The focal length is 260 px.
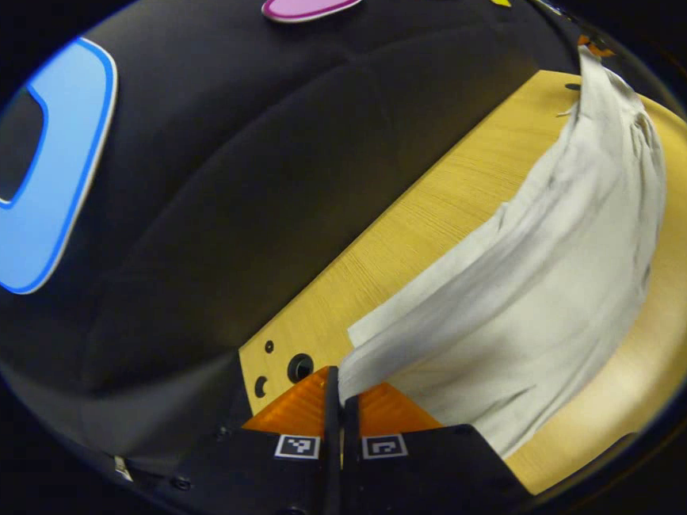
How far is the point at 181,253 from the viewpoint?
22.1 centimetres

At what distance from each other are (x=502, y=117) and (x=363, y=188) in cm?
35.0

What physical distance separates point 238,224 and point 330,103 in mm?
165

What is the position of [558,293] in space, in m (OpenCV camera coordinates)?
(0.209, 0.040, 0.180)

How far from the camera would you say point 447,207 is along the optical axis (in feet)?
1.096

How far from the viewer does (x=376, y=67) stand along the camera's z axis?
0.190 m

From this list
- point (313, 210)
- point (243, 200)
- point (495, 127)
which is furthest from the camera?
point (495, 127)

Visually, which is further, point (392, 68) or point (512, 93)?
point (512, 93)

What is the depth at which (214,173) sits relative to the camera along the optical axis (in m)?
0.193

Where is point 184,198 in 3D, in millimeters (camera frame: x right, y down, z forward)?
(-143, -60, 190)

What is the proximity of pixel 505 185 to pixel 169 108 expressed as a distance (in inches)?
15.62

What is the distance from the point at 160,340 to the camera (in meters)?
0.267

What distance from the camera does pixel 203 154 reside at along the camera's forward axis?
175 mm

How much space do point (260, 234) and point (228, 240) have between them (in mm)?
36

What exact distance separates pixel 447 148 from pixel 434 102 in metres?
0.109

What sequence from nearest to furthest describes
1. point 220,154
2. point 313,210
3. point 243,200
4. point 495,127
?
point 220,154, point 243,200, point 313,210, point 495,127

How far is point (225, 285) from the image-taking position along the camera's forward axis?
11.21 inches

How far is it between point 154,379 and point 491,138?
0.743 m

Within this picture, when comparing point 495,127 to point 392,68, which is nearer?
point 392,68

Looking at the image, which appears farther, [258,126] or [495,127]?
[495,127]

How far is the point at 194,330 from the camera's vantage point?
0.982 ft

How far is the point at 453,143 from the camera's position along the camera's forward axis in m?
0.350

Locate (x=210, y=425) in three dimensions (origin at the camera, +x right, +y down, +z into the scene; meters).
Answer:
(-0.264, 0.380, 0.347)
